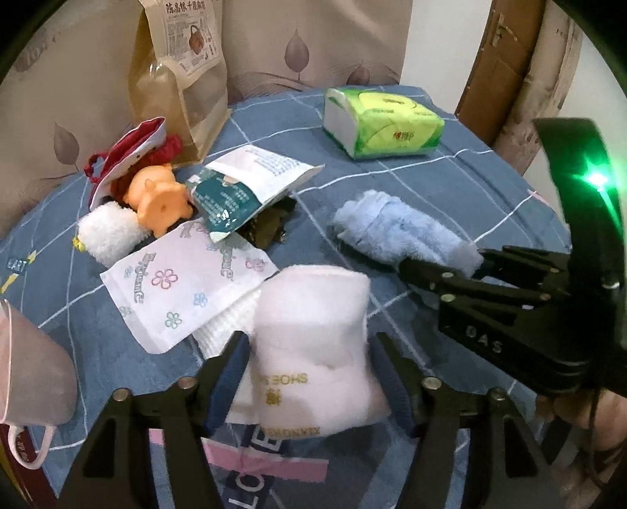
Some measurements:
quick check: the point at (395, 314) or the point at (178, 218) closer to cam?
The point at (395, 314)
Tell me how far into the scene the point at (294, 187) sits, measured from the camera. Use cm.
Roughly 16.8 centimeters
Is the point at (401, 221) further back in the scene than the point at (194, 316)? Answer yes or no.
Yes
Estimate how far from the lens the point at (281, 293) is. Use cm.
Roughly 11.4 centimeters
